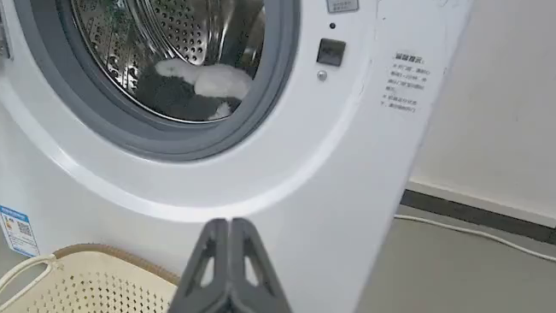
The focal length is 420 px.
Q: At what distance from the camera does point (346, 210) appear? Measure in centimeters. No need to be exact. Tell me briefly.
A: The estimated depth of point (346, 210) from the camera is 45 cm.
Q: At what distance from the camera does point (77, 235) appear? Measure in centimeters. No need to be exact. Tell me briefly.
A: The estimated depth of point (77, 235) from the camera is 62 cm.
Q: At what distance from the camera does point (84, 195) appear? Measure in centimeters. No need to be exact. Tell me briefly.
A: The estimated depth of point (84, 195) from the camera is 57 cm.
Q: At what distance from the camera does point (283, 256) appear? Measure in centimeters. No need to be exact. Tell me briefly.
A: The estimated depth of point (283, 256) from the camera is 50 cm.
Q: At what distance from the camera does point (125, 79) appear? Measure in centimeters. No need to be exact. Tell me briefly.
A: The estimated depth of point (125, 79) from the camera is 63 cm.
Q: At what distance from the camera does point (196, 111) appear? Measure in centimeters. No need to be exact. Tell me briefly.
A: The estimated depth of point (196, 111) from the camera is 61 cm.
